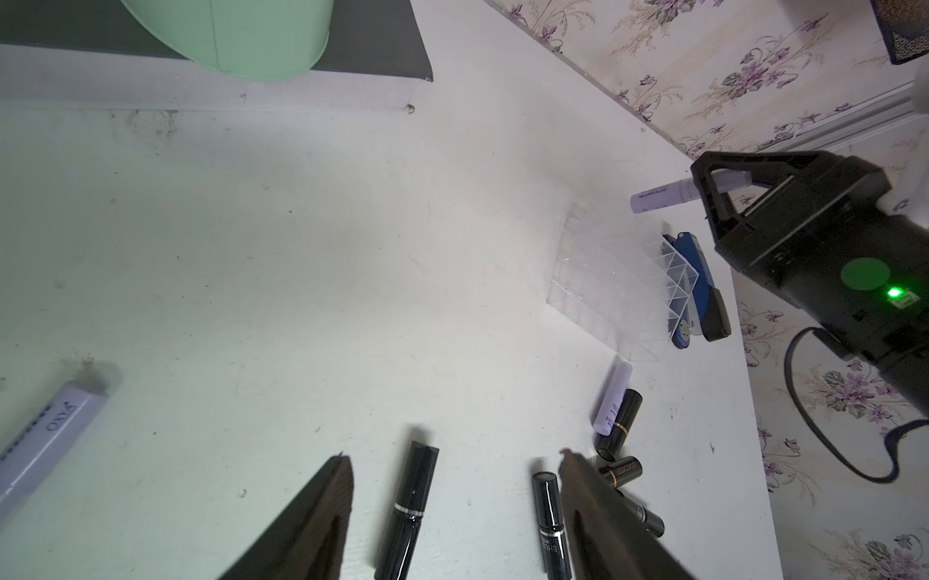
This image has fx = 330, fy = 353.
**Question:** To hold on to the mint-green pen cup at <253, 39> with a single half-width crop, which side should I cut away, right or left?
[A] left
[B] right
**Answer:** B

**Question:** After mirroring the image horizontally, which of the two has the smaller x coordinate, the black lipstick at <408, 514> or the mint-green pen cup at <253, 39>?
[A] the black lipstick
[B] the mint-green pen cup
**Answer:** A

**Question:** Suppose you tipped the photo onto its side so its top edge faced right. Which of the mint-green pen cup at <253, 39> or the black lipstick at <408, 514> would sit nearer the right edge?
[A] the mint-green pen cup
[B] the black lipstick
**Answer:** A

